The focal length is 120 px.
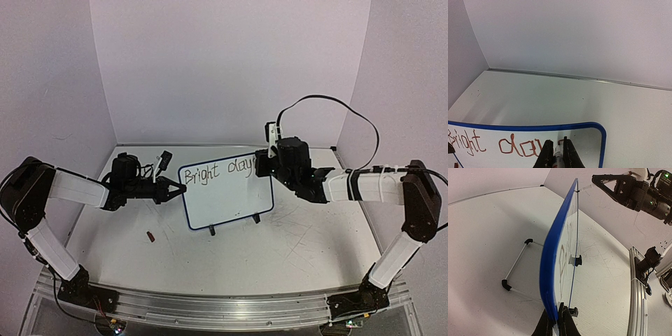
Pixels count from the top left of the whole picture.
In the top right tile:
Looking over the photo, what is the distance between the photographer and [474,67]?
619mm

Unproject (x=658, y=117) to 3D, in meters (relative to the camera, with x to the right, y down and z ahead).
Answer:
(0.344, 0.111, 0.301)

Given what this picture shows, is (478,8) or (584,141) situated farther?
(478,8)

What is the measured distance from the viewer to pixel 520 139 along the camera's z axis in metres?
0.142

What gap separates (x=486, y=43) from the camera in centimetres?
58.6

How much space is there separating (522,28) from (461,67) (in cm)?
42.2

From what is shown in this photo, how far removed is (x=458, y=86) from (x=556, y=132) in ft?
2.234

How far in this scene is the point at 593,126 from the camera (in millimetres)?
132

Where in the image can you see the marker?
(558, 155)

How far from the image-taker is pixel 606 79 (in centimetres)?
49.6

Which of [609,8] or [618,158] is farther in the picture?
[609,8]

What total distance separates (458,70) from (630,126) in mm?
827

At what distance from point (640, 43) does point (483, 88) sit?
0.730 metres

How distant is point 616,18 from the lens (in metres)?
0.320

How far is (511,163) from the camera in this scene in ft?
0.502

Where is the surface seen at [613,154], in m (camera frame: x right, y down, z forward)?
(0.146, 0.183, 0.260)

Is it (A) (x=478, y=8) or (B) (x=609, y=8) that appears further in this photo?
(A) (x=478, y=8)

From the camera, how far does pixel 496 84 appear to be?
0.558 meters
